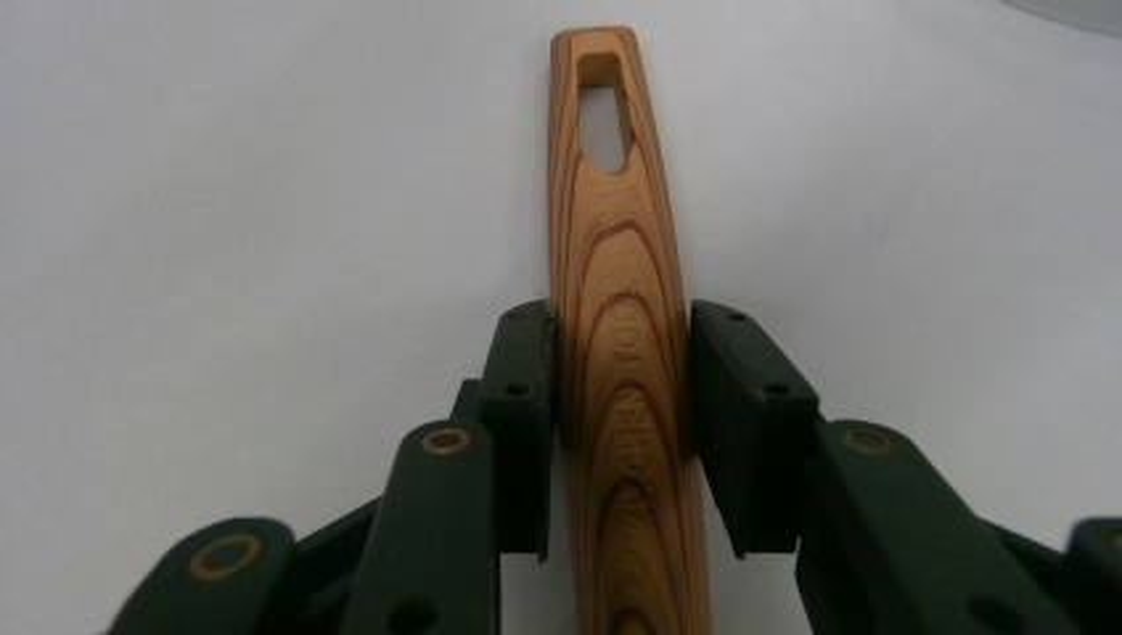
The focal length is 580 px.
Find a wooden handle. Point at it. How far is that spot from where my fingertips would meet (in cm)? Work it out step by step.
Where the fingertips would meet: pixel (613, 350), depth ~ 11.2 cm
Wooden handle: pixel (636, 527), depth ~ 8.3 cm
Forward = object depth - fingertip depth = 8.3 - 11.2 = -2.9 cm
Right of the fingertips ~ 0.1 cm
Down from the fingertips ~ 2.4 cm
Straight-line distance = sqrt(forward**2 + right**2 + down**2) = sqrt((-2.9)**2 + 0.1**2 + 2.4**2) = 3.8 cm
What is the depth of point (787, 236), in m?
0.108
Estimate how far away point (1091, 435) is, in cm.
10.6
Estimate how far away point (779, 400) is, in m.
0.070
